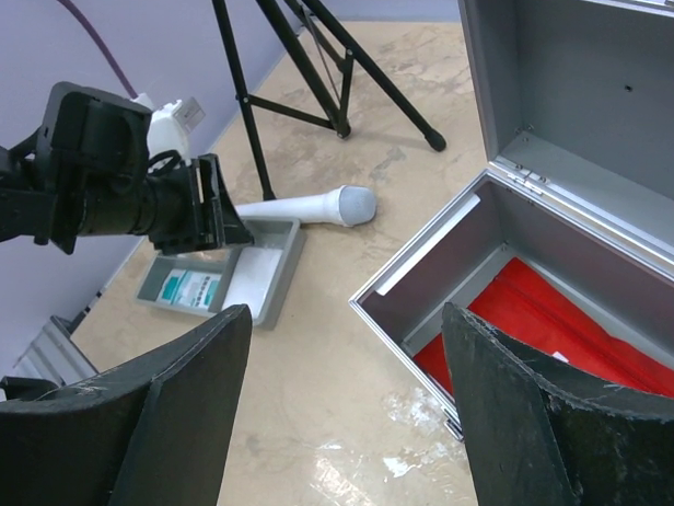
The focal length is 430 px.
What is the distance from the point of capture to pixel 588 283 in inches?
13.80

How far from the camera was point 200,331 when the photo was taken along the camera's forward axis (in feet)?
0.375

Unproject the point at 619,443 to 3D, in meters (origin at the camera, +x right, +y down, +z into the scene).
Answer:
(0.034, 0.023, 0.050)

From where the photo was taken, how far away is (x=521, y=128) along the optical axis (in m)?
0.335

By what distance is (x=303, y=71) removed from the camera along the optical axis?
52.1 cm

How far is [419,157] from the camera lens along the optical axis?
54.0 centimetres

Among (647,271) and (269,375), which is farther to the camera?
(269,375)

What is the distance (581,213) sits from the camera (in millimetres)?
292

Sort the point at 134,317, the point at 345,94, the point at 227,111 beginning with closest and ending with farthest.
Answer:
the point at 345,94 < the point at 134,317 < the point at 227,111

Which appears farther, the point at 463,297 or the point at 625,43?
the point at 463,297

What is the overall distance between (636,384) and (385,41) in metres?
0.599

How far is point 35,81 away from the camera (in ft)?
1.959

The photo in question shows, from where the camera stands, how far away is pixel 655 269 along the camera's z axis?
10.14 inches

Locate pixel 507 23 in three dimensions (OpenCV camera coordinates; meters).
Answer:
(0.104, -0.140, 0.261)

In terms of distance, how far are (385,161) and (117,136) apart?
1.063ft

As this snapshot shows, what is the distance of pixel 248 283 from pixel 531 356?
18.37 inches

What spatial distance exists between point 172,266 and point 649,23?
0.599 m

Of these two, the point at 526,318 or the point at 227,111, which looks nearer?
the point at 526,318

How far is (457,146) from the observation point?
1.716 feet

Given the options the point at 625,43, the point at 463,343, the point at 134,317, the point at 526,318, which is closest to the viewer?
the point at 463,343

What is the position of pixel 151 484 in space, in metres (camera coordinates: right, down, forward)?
(-0.033, 0.041, 0.076)

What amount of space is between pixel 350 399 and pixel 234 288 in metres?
0.208

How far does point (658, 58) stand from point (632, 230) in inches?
4.24
